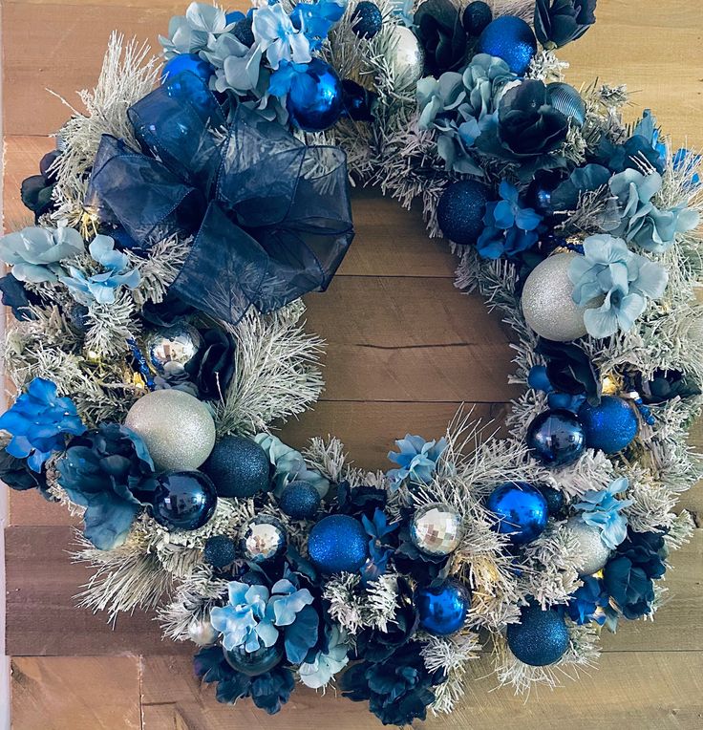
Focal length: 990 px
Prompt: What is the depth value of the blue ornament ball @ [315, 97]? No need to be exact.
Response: About 896 millimetres.

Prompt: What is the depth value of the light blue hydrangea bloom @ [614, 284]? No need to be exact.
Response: About 849 millimetres.

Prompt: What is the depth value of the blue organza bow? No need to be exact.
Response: About 879 millimetres.

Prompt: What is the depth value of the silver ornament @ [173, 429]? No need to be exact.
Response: About 865 millimetres.

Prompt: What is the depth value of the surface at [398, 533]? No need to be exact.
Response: About 925 millimetres.

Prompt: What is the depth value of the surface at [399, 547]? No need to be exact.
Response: About 902 millimetres.

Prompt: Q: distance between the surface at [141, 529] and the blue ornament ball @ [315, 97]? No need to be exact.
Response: About 417 millimetres.

